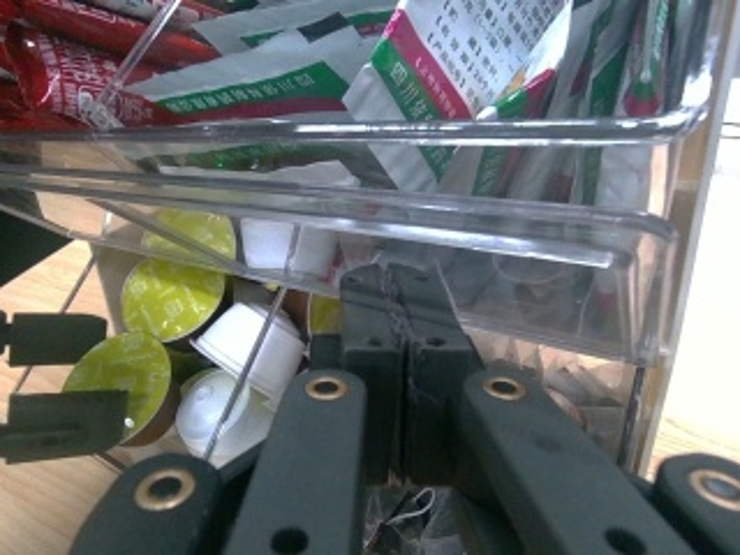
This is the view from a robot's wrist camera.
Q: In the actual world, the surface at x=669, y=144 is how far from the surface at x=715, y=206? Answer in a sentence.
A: The distance from the surface at x=669, y=144 to the surface at x=715, y=206 is 394 millimeters.
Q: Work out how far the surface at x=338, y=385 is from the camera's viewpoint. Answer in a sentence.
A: The camera depth at the surface at x=338, y=385 is 73 millimeters.
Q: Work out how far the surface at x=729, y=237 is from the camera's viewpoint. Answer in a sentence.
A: In camera coordinates, the surface at x=729, y=237 has a depth of 352 millimeters.
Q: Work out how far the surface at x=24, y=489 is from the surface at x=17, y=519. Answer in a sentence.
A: The Euclidean distance from the surface at x=24, y=489 to the surface at x=17, y=519 measures 21 millimeters.
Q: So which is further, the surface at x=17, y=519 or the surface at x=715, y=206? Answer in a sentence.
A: Between the surface at x=715, y=206 and the surface at x=17, y=519, the one that lies farther from the camera is the surface at x=715, y=206.
